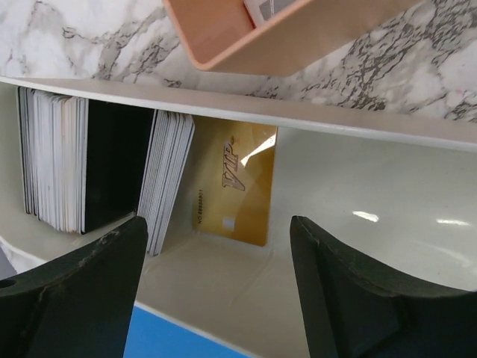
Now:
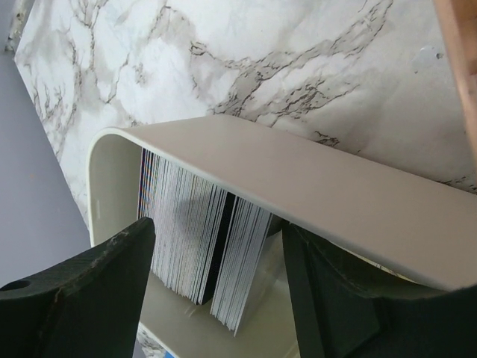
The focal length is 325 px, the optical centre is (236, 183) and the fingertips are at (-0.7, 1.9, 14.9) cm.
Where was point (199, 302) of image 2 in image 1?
[83, 231]
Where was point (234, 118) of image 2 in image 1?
[105, 80]
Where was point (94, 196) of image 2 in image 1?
out of view
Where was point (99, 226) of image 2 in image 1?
out of view
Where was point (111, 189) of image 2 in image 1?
out of view
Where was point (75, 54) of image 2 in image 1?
out of view
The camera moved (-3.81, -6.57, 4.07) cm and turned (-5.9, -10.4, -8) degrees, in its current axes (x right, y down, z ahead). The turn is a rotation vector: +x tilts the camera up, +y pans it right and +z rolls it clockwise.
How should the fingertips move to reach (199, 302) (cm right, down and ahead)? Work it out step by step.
Same point in image 1: (83, 231)
Lens distortion: small
Corrected for the turn = (83, 231) rotated by (5.9, 10.4, 8) degrees = (148, 179)
Shift in y = 179 - 302 = -123 px
Pixels from centre = 179 - 183 = -4 px
Depth = (focal length * move down - pixels from centre * move ahead) / shift = (325 * (-6.57) - (-4) * 4.07) / (-123) = (-2135.25 - (-16.28)) / (-123) = -2118.97 / (-123) = 17.2 cm
Right of the camera = (x - centre x) * depth / focal length = (199 - 236) * 17.2 / 325 = -2.0 cm
Down from the camera = (y - centre y) * depth / focal length = (302 - 183) * 17.2 / 325 = 6.3 cm
From the fingertips = (right, down, depth) - fingertips = (-2.0, 6.3, 17.2) - (-0.7, 1.9, 14.9) = (-1.3, 4.4, 2.3) cm
Between the fingers? no
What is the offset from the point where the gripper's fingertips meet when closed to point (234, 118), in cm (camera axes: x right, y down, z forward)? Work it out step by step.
Same point in image 1: (105, 80)
Lens distortion: small
Corrected for the turn = (105, 80) rotated by (5.9, 10.4, 8) degrees = (183, 35)
Shift in y = 35 - 118 = -83 px
Pixels from centre = 35 - 183 = -148 px
Depth = (focal length * move down - pixels from centre * move ahead) / shift = (325 * (-6.57) - (-148) * 4.07) / (-83) = (-2135.25 - (-602.36)) / (-83) = -1532.89 / (-83) = 18.5 cm
Right of the camera = (x - centre x) * depth / focal length = (234 - 236) * 18.5 / 325 = -0.1 cm
Down from the camera = (y - centre y) * depth / focal length = (118 - 183) * 18.5 / 325 = -3.7 cm
From the fingertips = (right, down, depth) - fingertips = (-0.1, -3.7, 18.5) - (-0.7, 1.9, 14.9) = (0.6, -5.6, 3.6) cm
Between the fingers? no
